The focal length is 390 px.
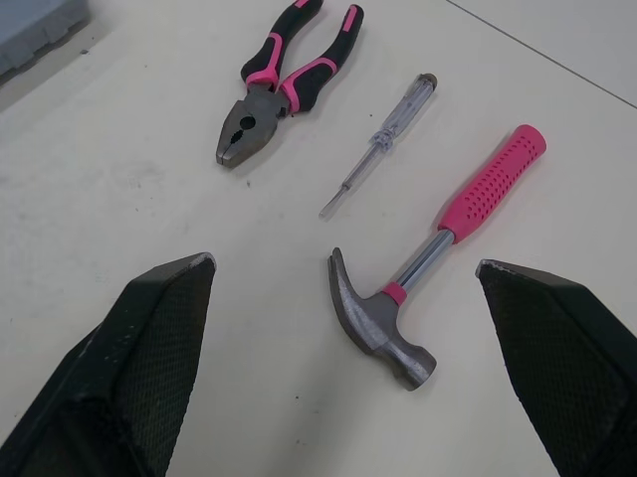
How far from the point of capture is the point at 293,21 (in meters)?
0.250

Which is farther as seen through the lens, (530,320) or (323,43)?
(323,43)

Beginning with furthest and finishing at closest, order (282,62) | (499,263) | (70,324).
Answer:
(282,62)
(70,324)
(499,263)

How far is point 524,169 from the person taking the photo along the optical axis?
0.241 metres

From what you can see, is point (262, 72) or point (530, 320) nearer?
point (530, 320)

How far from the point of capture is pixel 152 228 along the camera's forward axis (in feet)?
0.649

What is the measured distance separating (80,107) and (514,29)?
31.4 cm

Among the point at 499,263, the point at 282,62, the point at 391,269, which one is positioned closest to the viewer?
the point at 499,263

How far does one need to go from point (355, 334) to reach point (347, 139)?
0.386 feet

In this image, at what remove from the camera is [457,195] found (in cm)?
23.6

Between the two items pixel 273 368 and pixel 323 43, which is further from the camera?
pixel 323 43

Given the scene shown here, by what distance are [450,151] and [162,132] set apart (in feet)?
0.570

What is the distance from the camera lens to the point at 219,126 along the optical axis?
226 mm

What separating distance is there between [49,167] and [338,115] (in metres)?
0.163

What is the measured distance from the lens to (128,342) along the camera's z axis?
61mm

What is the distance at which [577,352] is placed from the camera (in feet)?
0.215

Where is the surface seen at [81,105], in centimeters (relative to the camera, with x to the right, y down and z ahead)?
(-13.3, -7.5, 21.6)

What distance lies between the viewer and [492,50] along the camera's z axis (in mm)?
290

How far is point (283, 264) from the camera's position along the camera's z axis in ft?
0.665

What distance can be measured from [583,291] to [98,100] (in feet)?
0.802

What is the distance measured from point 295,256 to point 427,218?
81mm

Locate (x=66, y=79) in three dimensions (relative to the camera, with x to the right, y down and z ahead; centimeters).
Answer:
(-14.5, -9.2, 22.0)

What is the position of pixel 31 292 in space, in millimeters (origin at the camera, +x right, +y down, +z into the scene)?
(-133, 24, 177)
